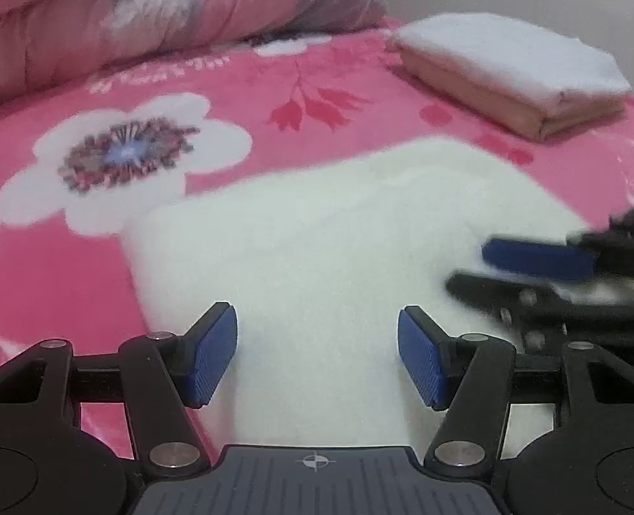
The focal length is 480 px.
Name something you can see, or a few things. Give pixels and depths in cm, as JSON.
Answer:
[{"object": "fluffy white fleece garment", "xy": [316, 255], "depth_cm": 20.9}]

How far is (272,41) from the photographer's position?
71.5cm

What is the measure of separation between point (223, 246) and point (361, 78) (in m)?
0.447

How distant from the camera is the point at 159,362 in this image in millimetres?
92

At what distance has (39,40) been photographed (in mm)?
483

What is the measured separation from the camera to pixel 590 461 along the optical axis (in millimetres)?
57

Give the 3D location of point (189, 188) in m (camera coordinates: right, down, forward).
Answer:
(-0.101, -0.053, 0.371)

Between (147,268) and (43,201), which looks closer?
(147,268)

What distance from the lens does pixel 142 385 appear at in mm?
83

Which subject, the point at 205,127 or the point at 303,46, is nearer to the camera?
the point at 205,127

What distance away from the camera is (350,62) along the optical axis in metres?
0.640

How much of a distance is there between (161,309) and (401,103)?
0.423 meters

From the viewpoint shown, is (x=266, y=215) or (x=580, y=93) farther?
(x=580, y=93)

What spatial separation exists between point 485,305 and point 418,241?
0.048 m

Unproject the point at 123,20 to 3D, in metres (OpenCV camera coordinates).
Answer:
(-0.253, -0.299, 0.533)

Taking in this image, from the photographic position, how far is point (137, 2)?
537 millimetres

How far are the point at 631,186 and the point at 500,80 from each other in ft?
0.579

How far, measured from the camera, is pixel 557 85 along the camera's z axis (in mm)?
426
